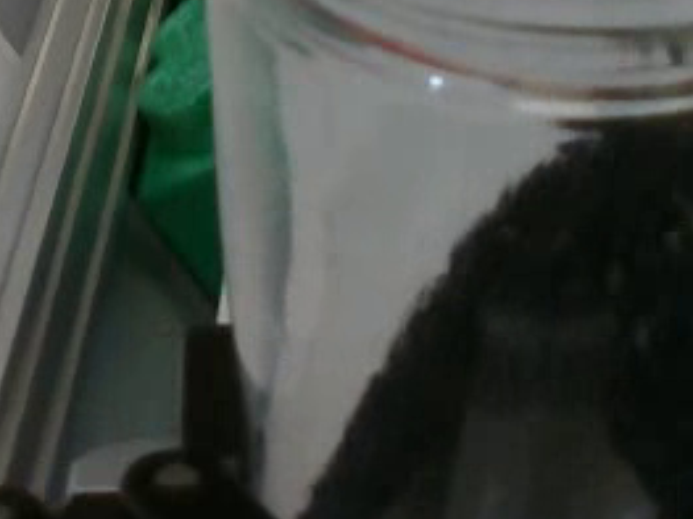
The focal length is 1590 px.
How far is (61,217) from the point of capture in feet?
2.772

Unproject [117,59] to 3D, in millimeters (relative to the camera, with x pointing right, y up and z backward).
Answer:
(-141, 123, -969)

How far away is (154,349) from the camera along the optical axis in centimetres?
106.8

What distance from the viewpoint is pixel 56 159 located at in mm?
870

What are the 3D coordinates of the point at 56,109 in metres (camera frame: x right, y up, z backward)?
(-0.168, 0.087, -0.912)

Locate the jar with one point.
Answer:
[541, 156]

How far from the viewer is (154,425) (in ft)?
3.399

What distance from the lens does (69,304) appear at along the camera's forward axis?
0.818 m

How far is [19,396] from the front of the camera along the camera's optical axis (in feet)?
2.468

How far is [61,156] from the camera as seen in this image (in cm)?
87.0

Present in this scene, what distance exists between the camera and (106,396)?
38.80 inches
